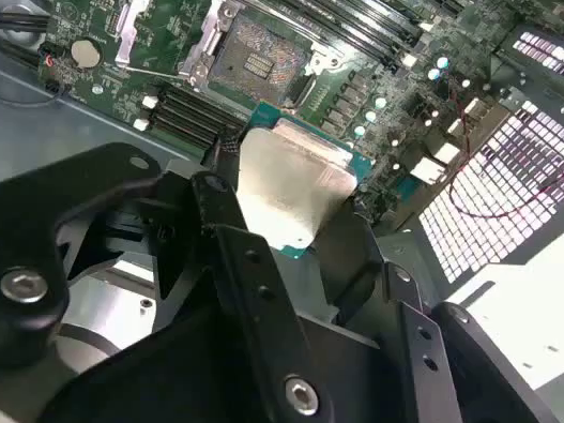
<question>I want to know how far the cpu cover near (x=149, y=18) is from the camera. In m, please.</question>
<answer>It's roughly 0.286 metres from the lens.</answer>
<question>Work out how far point (x=225, y=312) is from the camera's viewpoint. In m, please.</question>
<answer>0.076 metres.</answer>
<question>Tell me the distance from the viewpoint to point (x=189, y=202). In m, please.</question>
<answer>I'd estimate 0.106 metres.</answer>
<question>How far into the scene is point (x=452, y=180), counting from the camera, in m?</question>
<answer>That's 0.324 metres.</answer>
